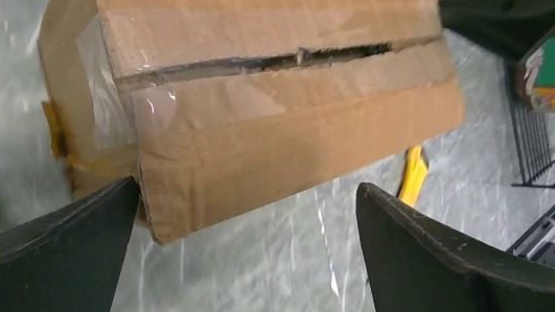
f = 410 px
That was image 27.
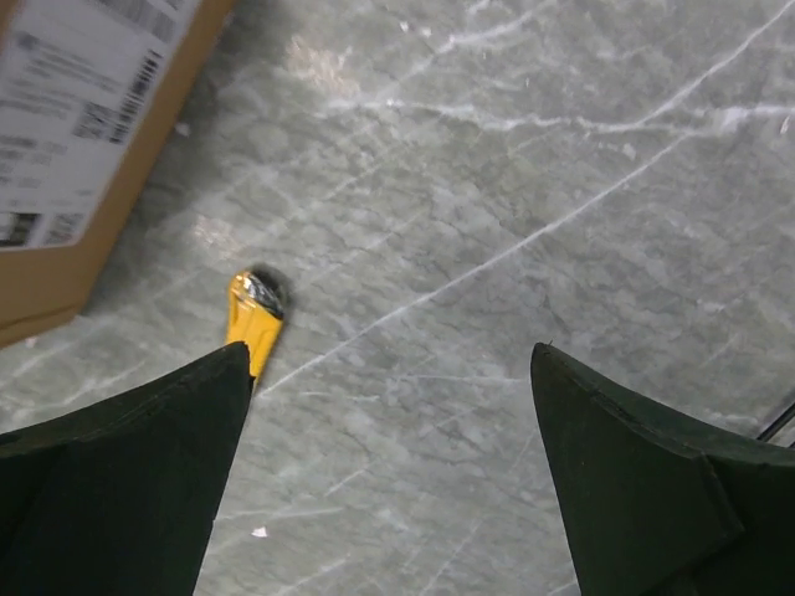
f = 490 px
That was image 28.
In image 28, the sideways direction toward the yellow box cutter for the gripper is left.
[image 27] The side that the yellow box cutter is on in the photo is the right.
